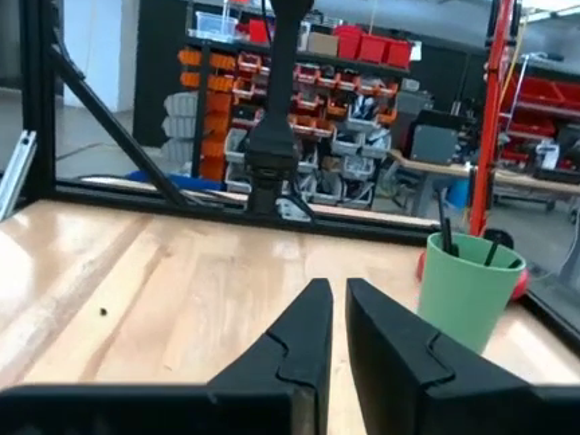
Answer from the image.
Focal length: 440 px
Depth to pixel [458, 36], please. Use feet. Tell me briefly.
Around 15 feet.
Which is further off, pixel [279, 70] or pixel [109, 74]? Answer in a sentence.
Pixel [109, 74] is farther.
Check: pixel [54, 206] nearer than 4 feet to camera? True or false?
True
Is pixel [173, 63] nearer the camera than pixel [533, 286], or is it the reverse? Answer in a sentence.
The closer one is pixel [533, 286].
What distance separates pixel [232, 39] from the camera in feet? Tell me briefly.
About 8 feet from the camera.
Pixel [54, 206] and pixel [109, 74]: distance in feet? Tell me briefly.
roughly 15 feet
